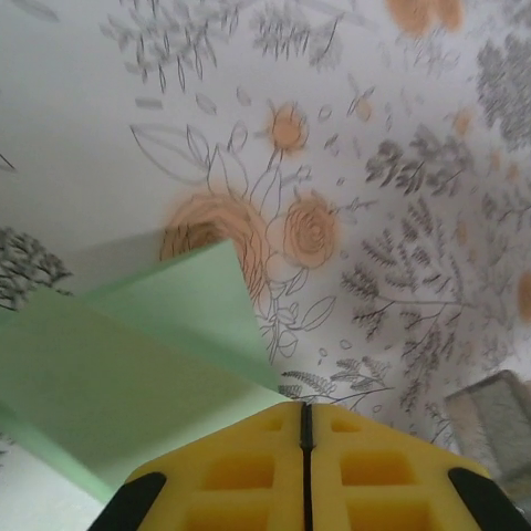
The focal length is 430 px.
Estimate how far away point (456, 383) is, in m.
0.240
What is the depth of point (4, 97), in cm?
9.9
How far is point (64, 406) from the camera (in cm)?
9.2
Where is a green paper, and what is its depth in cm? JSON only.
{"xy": [121, 398], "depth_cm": 9.6}
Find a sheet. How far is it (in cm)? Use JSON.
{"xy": [406, 163], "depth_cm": 21.0}
